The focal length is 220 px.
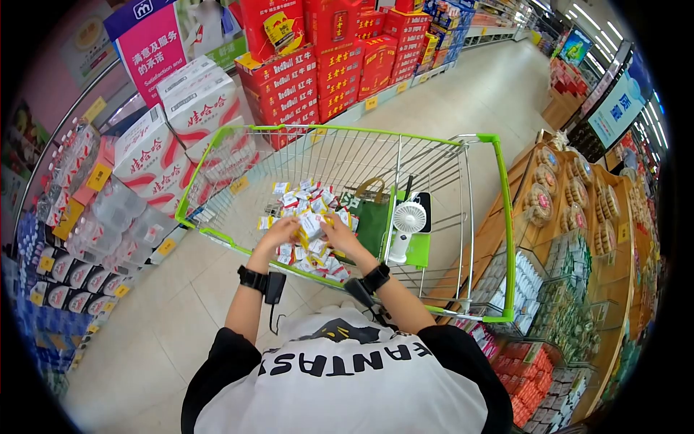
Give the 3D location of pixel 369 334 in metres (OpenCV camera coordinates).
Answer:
(0.057, 0.222, 0.335)

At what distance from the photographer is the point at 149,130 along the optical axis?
2.355ft

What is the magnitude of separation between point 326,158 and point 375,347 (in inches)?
64.13

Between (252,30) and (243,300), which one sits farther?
(252,30)

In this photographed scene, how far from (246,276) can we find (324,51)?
1181 mm

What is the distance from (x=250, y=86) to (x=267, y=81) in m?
0.106

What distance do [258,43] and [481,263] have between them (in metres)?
1.490

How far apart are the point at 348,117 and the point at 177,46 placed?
1769mm

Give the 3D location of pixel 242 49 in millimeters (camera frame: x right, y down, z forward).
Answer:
(-977, -1642, 1744)

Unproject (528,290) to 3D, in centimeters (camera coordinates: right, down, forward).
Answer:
(76.3, 33.3, 58.2)

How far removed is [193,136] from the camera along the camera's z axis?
91.5 centimetres

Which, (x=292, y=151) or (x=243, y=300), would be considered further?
(x=292, y=151)

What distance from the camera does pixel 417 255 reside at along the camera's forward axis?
2.118 feet

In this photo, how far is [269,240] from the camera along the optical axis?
0.448 metres

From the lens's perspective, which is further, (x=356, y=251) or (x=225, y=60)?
(x=225, y=60)

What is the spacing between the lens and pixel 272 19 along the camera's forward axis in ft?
2.350

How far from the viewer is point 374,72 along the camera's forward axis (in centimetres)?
148.6

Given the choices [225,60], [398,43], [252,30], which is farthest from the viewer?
[225,60]

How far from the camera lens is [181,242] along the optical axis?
1.284 m

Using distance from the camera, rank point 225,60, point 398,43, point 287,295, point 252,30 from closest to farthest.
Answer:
1. point 252,30
2. point 287,295
3. point 398,43
4. point 225,60

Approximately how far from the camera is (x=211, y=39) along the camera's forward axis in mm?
1406

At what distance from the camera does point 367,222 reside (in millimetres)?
956

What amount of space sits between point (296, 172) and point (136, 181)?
4.136 ft
